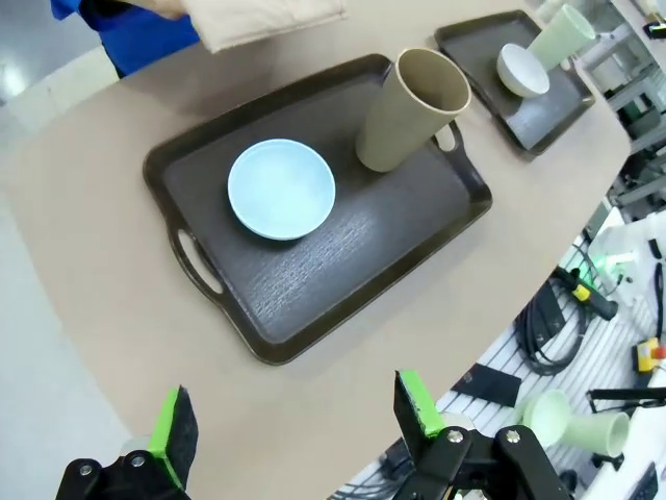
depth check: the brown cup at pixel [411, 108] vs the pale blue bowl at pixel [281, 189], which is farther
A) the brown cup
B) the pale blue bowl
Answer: B)
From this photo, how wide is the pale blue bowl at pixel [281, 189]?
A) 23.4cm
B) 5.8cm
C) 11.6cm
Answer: C)
